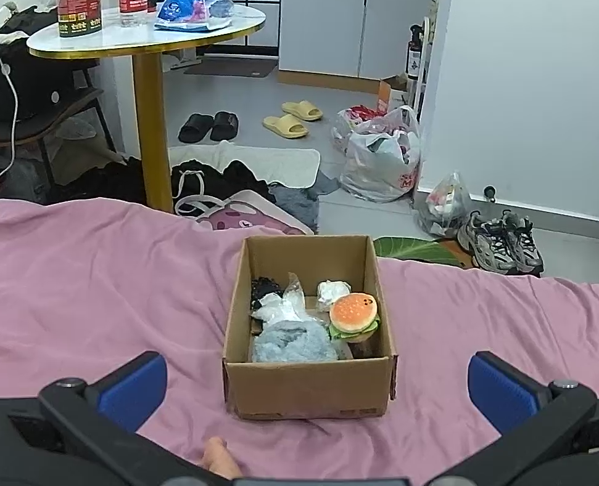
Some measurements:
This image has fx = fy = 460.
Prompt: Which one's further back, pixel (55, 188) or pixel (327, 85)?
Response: Pixel (327, 85).

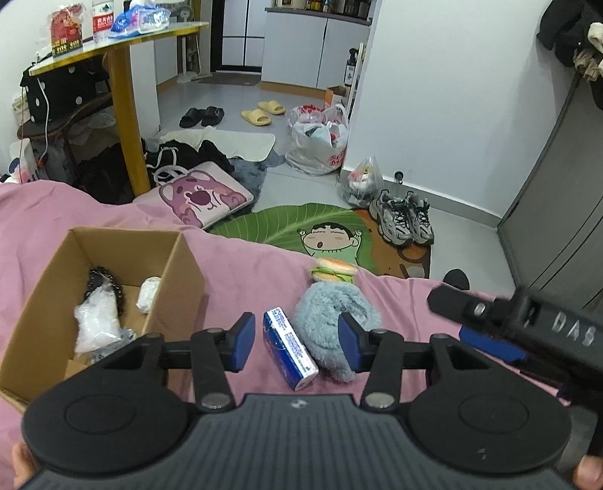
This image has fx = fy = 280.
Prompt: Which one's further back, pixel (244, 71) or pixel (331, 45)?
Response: Pixel (244, 71).

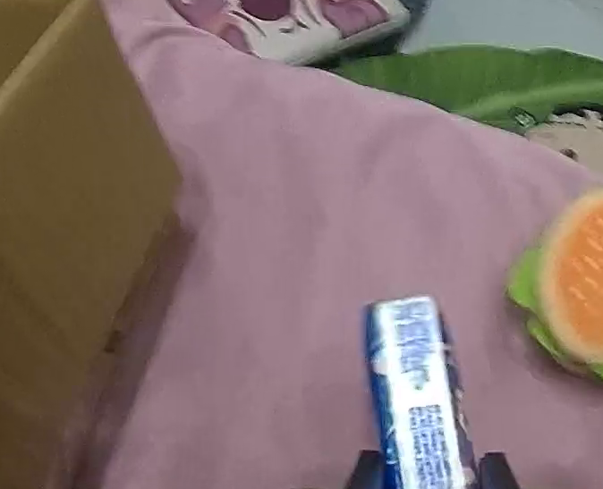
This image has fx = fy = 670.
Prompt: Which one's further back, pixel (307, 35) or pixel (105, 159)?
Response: Pixel (307, 35).

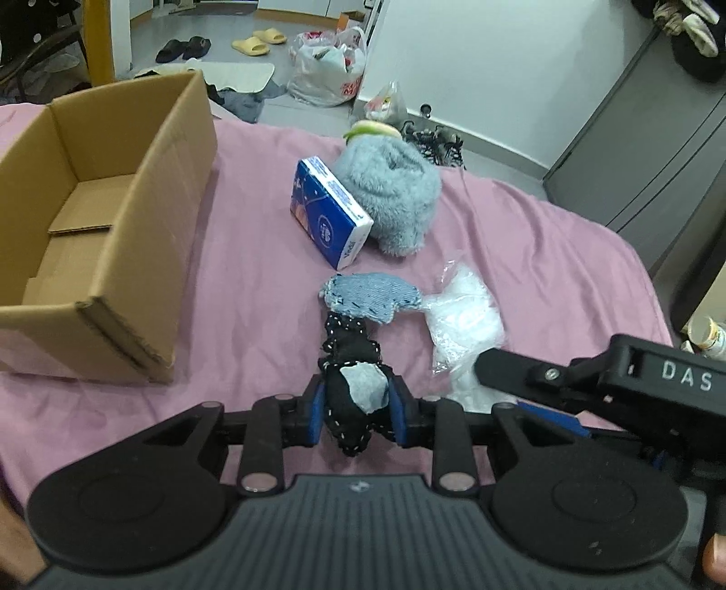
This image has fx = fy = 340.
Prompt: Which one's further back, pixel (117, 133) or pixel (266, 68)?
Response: Pixel (266, 68).

